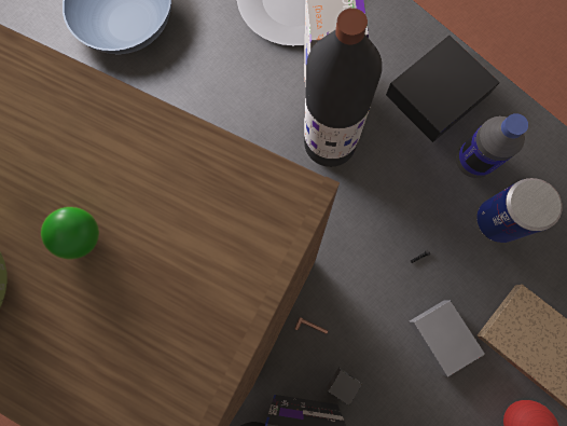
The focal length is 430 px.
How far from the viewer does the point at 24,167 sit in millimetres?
283

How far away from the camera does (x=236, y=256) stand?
265 millimetres

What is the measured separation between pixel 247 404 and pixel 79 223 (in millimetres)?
495

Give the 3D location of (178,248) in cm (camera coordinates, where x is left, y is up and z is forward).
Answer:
(6.5, -2.2, 26.7)

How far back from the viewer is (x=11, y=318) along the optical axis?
262 mm

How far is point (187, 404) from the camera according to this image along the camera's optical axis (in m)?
0.247

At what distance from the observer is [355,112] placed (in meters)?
0.536

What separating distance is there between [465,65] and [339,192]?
0.950ft

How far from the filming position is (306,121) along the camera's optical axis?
624mm

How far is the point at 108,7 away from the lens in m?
0.803

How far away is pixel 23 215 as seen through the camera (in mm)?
276

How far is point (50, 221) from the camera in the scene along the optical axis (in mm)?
244

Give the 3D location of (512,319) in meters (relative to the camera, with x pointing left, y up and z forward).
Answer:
(-0.339, -0.158, 0.639)

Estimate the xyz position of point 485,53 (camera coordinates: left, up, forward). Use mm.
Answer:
(-688, 543, 1495)

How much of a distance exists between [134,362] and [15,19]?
82.2 centimetres

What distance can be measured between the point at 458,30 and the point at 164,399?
161.5 cm
